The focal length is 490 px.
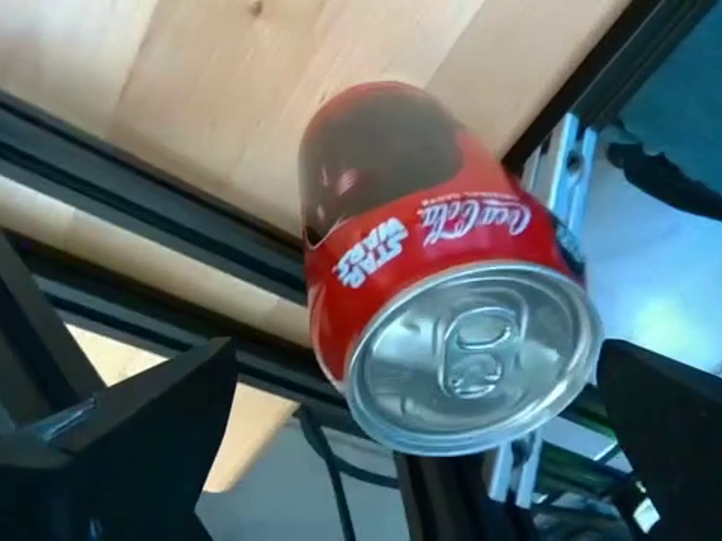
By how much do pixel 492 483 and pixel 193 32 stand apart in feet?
0.587

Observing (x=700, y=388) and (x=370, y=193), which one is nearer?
(x=700, y=388)

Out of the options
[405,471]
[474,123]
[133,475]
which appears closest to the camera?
[133,475]

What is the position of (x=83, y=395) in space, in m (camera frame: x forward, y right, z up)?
(0.100, -0.058, -0.026)

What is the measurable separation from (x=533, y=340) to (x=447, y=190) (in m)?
0.034

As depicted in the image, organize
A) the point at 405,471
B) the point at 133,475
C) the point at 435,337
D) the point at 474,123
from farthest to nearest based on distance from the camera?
1. the point at 474,123
2. the point at 405,471
3. the point at 435,337
4. the point at 133,475

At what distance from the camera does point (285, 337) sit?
233 mm

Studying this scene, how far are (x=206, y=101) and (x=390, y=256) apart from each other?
12.4 cm

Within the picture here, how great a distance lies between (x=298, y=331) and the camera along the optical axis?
23.1cm

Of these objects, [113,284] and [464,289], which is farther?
[113,284]

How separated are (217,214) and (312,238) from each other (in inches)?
3.44

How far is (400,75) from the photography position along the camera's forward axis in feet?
0.602

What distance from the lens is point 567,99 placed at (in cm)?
19.6

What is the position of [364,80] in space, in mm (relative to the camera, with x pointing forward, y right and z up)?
(182, 1, 71)

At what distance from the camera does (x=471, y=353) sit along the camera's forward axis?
0.310ft

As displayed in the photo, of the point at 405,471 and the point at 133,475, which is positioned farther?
the point at 405,471

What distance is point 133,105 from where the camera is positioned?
6.92 inches

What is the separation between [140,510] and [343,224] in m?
0.064

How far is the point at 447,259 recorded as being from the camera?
0.084 m

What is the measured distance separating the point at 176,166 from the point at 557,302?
15.5 cm

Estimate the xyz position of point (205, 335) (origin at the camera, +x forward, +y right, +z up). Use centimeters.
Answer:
(21.2, -6.8, -2.9)

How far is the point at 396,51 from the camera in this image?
0.178m

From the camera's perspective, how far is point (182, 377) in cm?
8.2
